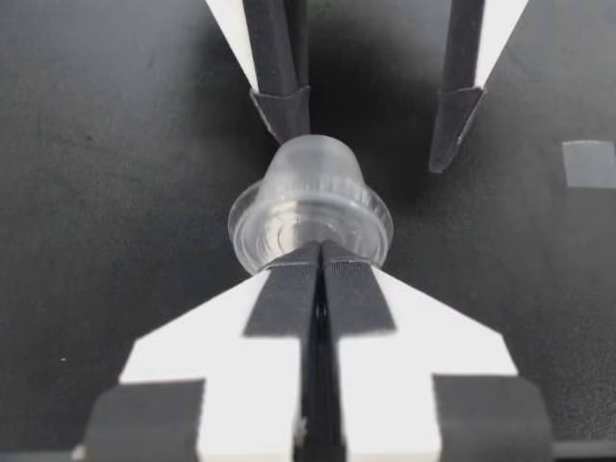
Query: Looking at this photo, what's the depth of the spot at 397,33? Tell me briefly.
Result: From the lens, the spot at 397,33 is about 222 mm away.
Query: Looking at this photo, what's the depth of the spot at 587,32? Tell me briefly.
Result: From the lens, the spot at 587,32 is about 226 mm away.
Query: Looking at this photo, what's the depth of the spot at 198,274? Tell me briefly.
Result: From the lens, the spot at 198,274 is about 189 mm away.
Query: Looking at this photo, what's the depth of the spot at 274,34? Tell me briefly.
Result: From the lens, the spot at 274,34 is about 155 mm away.
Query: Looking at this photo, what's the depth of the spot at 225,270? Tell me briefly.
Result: From the lens, the spot at 225,270 is about 190 mm away.
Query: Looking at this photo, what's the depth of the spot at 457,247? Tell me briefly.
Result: From the lens, the spot at 457,247 is about 196 mm away.
